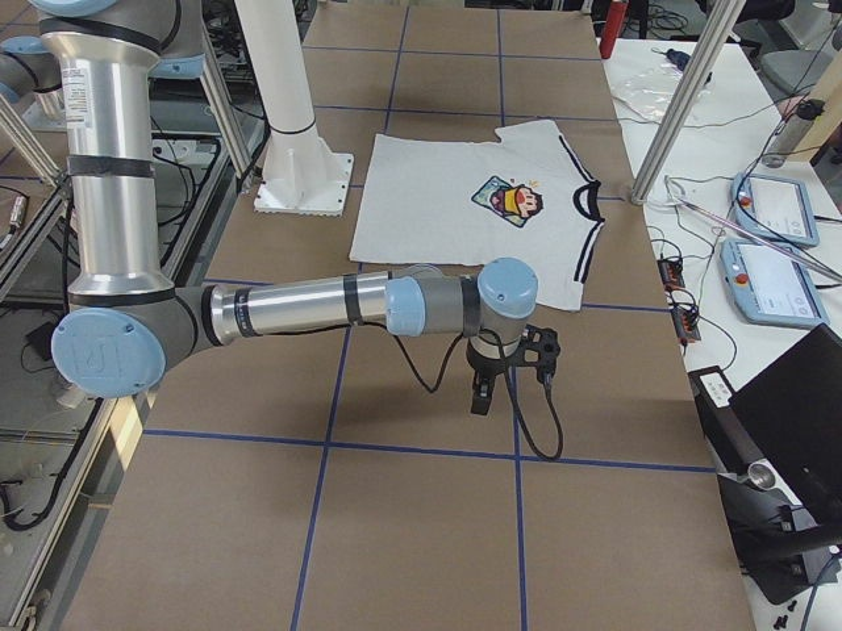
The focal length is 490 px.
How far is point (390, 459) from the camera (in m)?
1.00
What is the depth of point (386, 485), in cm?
97.4
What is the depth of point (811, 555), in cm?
95.0
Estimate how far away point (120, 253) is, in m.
0.57
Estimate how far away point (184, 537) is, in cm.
92.0
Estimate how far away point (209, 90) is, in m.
1.22
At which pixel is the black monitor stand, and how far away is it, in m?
(779, 546), 0.897 m
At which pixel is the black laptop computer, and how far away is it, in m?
(788, 414), 0.880 m
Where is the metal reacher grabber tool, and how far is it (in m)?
(675, 192), 1.620 m
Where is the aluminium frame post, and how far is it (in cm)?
(715, 26), 102.5 cm
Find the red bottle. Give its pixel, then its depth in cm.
(613, 21), 199.6 cm
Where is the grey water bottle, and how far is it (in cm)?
(797, 121), 161.5 cm
